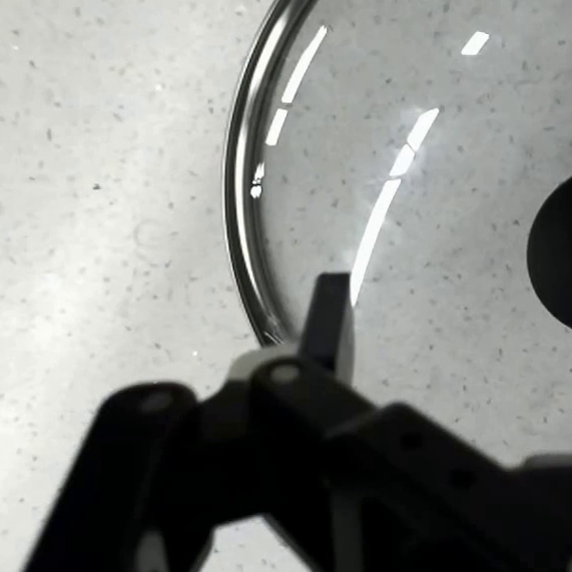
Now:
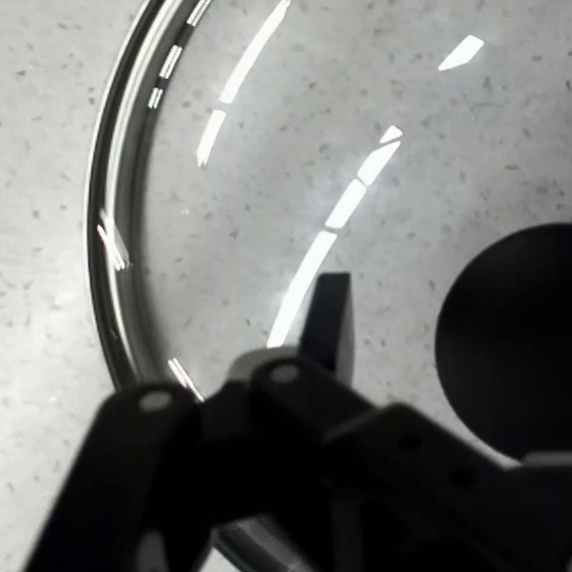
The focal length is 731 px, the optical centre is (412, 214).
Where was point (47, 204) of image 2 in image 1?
[180, 197]
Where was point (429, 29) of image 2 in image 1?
[476, 28]
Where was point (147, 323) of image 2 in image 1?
[270, 282]
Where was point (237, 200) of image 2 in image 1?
[335, 177]
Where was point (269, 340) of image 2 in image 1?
[369, 284]
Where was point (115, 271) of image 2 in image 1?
[246, 243]
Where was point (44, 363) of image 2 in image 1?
[186, 325]
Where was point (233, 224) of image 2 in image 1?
[333, 196]
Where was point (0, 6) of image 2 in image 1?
[131, 42]
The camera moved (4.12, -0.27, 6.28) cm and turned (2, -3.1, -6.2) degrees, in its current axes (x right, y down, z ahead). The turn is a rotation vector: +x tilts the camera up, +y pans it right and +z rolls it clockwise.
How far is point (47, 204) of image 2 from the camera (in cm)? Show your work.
In image 1: (180, 197)
Lens distortion: small
Without the rotation = (180, 197) rotated by (-2, 3.1, 6.2) degrees = (225, 200)
Parallax in x = 225 - 47 = 178 px
Pixels from centre = 225 - 412 = -187 px
Depth = (focal length · move right - pixels from centre · move ahead) / parallax = (731 · 4.12 - (-187) · 6.28) / 178 = (3011.72 - (-1174.36)) / 178 = 4186.08 / 178 = 23.5 cm
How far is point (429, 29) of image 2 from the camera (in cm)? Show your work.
In image 1: (476, 28)
Lens distortion: small
Without the rotation = (476, 28) rotated by (-2, 3.1, 6.2) degrees = (534, 64)
Parallax in x = 534 - 429 = 105 px
Pixels from centre = 534 - 412 = 122 px
Depth = (focal length · move right - pixels from centre · move ahead) / parallax = (731 · 4.12 - 122 · 6.28) / 105 = (3011.72 - 766.16) / 105 = 2245.56 / 105 = 21.4 cm
